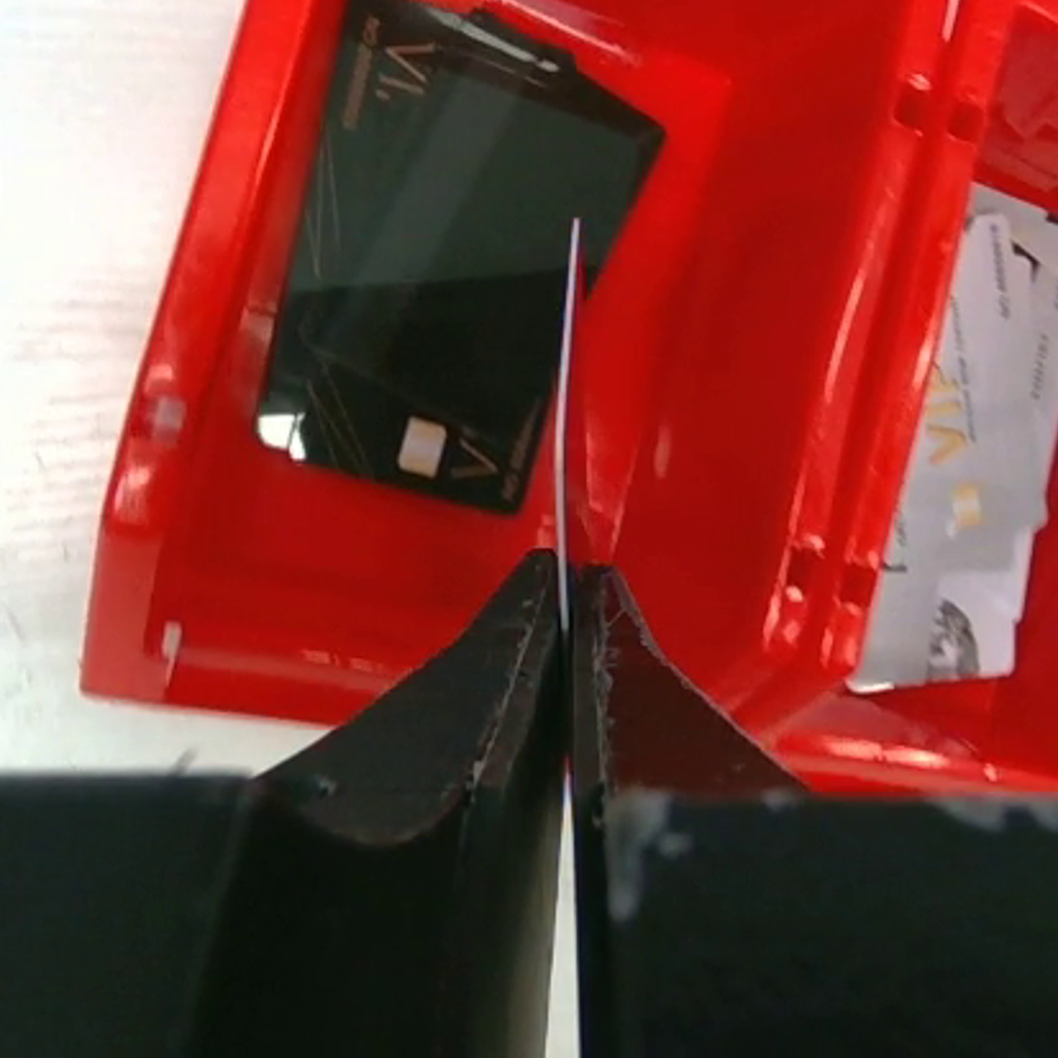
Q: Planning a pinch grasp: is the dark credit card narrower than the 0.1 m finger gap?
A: Yes
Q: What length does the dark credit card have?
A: Approx. 0.104 m
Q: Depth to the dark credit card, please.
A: Approx. 0.245 m
